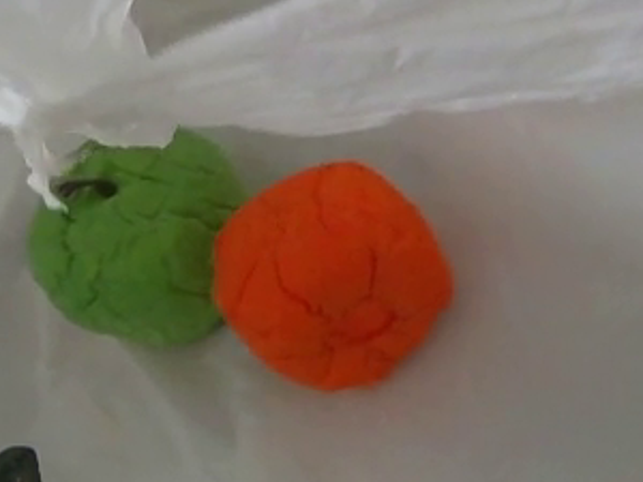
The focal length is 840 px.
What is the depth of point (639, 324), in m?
0.212
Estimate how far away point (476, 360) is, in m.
0.230
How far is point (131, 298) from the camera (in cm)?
25.5
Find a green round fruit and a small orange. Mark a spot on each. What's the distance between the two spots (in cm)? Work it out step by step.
Green round fruit: pixel (123, 260), depth ≈ 25.4 cm
Small orange: pixel (331, 268), depth ≈ 21.8 cm
Difference across the image ≈ 6.3 cm
Depth difference = 25.4 − 21.8 = 3.6 cm
Straight-line distance = √(difference across the image² + depth difference²) = √(6.3² + 3.6²) = 7.3 cm
